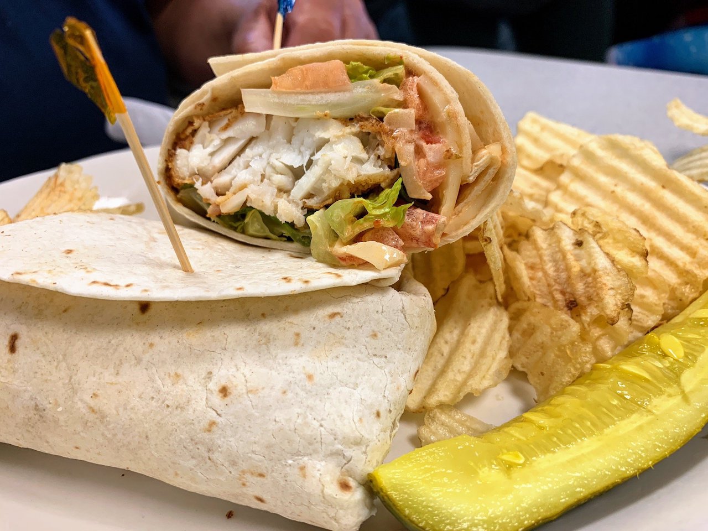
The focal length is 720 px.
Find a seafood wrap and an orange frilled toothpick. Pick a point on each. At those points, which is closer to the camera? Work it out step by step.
Seafood wrap: at (340, 151), depth ~ 17.4 cm
Orange frilled toothpick: at (111, 104), depth ~ 14.8 cm
Comparison: 14.8 < 17.4
Closer: orange frilled toothpick
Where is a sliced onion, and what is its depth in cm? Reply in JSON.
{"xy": [323, 100], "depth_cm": 17.6}
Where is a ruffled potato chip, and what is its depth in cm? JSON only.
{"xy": [464, 346], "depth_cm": 18.6}
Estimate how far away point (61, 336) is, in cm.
16.2
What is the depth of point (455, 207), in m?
0.18
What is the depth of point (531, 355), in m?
0.19
